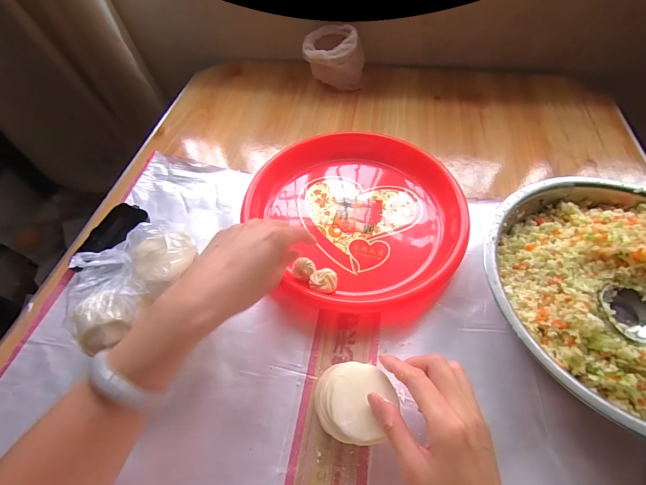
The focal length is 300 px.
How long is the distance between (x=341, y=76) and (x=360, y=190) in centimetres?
27.5

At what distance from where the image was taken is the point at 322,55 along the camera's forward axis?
1.875ft

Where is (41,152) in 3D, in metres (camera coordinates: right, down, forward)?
(-0.783, -0.250, 0.844)

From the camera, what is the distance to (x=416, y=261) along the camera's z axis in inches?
15.57

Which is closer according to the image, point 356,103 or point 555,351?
point 555,351

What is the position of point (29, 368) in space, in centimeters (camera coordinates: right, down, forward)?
(-32.5, 14.0, 33.6)

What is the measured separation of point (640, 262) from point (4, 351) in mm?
678

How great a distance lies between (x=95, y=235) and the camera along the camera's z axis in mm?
415

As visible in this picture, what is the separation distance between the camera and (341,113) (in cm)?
58.7

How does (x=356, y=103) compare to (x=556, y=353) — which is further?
(x=356, y=103)

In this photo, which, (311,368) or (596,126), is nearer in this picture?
(311,368)

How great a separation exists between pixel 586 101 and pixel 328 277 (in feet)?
2.039

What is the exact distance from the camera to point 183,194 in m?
0.483

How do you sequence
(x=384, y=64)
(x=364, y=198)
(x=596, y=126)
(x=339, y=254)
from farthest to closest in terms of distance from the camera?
(x=384, y=64) > (x=596, y=126) > (x=364, y=198) > (x=339, y=254)

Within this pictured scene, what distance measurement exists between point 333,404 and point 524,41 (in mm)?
746

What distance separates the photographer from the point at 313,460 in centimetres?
28.6

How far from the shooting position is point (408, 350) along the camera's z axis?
338mm

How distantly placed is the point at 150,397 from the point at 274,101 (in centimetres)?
56.1

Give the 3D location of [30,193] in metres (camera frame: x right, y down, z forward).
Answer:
(-0.904, -0.153, 0.939)

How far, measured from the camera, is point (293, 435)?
298 mm

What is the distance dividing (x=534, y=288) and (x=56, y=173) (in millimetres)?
1173

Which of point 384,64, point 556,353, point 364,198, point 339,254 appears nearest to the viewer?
point 556,353

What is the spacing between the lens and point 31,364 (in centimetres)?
33.8
